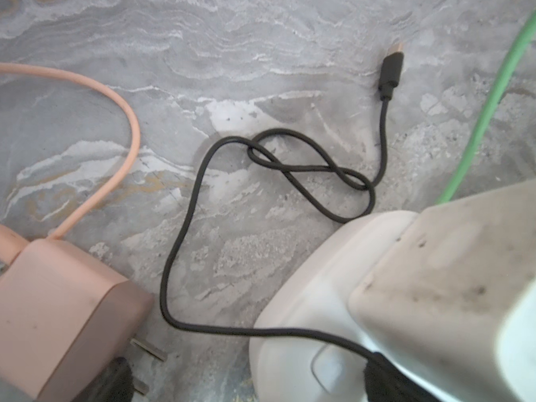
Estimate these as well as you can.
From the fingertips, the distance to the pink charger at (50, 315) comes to 69 mm.
